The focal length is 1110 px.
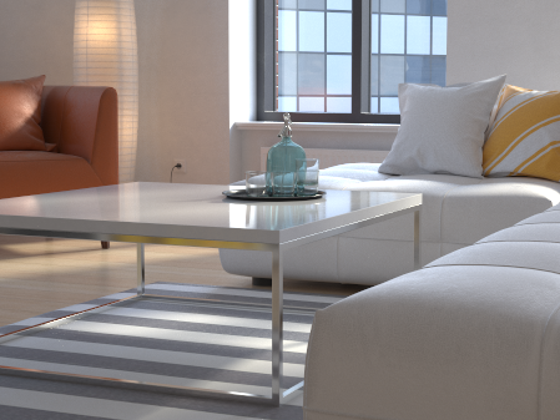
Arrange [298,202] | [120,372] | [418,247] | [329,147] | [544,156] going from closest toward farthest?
[120,372], [298,202], [418,247], [544,156], [329,147]

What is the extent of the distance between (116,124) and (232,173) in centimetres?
115

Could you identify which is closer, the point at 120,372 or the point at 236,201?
the point at 120,372

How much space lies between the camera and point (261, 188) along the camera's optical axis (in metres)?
3.40

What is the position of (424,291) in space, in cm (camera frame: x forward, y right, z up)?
(191, 25, -14)

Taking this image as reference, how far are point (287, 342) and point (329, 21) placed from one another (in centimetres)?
355

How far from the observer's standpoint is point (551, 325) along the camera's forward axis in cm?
176

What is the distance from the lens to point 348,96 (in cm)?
659

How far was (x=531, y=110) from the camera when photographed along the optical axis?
14.7ft

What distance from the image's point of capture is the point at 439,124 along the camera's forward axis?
15.2 feet

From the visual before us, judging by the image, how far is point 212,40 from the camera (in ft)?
21.1

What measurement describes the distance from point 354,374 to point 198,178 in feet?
15.6

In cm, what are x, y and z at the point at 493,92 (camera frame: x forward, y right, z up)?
(469, 92, 50)

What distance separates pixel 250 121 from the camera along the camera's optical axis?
6657 millimetres

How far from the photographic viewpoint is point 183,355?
325cm

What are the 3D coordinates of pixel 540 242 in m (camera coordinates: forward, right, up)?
(2.59, 0.62, -0.08)

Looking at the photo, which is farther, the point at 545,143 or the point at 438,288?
the point at 545,143

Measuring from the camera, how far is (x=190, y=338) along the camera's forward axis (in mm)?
3477

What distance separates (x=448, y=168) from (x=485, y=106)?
328mm

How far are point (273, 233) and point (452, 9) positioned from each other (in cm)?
344

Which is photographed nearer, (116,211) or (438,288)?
(438,288)

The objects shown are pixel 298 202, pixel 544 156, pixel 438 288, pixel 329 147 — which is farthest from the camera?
pixel 329 147

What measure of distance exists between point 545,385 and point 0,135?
4173mm
